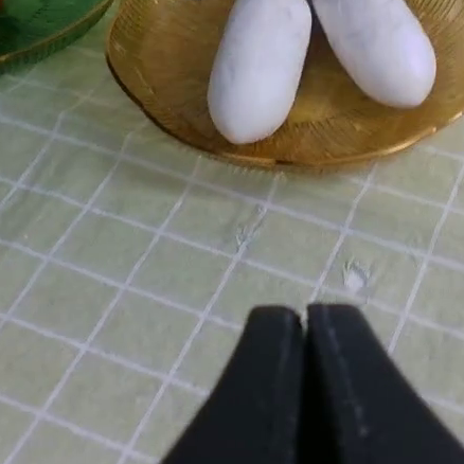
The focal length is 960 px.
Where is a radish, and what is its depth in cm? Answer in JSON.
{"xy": [367, 20], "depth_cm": 58.2}
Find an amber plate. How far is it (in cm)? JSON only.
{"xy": [343, 131], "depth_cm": 58.4}
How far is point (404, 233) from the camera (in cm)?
52.9
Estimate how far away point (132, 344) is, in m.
0.49
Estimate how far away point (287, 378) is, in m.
0.10
